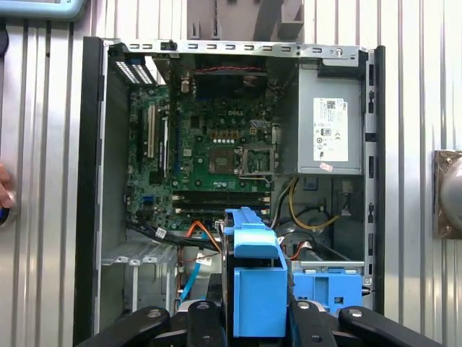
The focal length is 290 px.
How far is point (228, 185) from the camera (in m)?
0.487
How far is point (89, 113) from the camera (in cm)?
32.9
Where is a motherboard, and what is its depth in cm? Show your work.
Position in the image: (203, 159)
Opposite edges: (128, 156), (277, 164)
Apparent size = √((277 − 128)² + (164 − 156)²) = 149 px
Physical size ≈ 24.9 cm
Distance from the camera = focal length × physical size / apparent size = 290 × 24.9 / 149 = 48.5 cm
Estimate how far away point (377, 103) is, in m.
0.342
